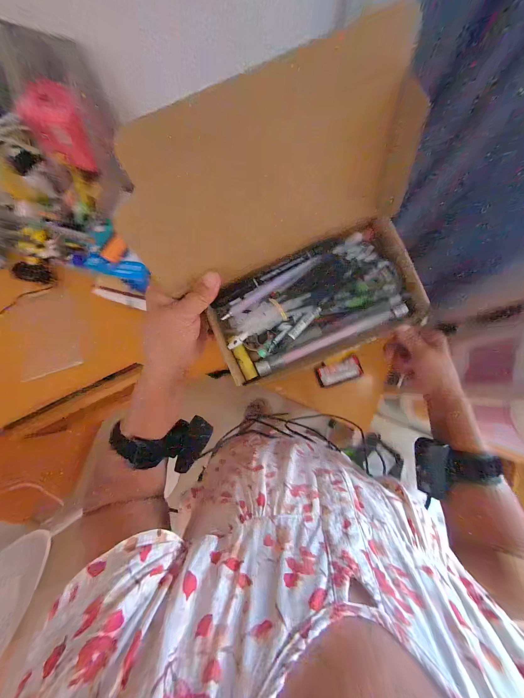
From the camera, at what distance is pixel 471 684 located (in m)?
0.138

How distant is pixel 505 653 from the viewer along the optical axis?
157 mm

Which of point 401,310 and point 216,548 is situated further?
point 401,310

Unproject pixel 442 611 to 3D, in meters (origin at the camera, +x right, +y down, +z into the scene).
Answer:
(0.128, 0.185, 0.170)

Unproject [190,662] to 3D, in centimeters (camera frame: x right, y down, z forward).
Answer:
(-4.0, 17.8, 13.6)

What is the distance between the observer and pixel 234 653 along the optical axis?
139 millimetres

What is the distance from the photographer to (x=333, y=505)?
238 mm

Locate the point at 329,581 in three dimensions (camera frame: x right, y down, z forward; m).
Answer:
(0.048, 0.167, 0.173)

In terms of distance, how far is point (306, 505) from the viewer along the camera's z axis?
237mm

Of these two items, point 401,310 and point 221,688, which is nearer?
point 221,688

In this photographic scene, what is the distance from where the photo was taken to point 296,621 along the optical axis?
150mm

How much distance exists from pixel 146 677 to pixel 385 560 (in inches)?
6.95

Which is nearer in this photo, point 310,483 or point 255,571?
point 255,571

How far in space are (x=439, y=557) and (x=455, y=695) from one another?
0.312ft

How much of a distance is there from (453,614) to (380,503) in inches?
3.40

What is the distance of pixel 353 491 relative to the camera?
260mm

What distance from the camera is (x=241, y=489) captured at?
0.830 ft

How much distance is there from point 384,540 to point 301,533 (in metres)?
0.074

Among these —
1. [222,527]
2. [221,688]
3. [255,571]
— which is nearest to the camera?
[221,688]

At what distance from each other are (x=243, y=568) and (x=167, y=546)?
0.063 m

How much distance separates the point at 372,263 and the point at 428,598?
271mm

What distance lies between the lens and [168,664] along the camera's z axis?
133 millimetres

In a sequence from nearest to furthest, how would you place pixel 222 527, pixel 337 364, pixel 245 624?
pixel 245 624 → pixel 222 527 → pixel 337 364
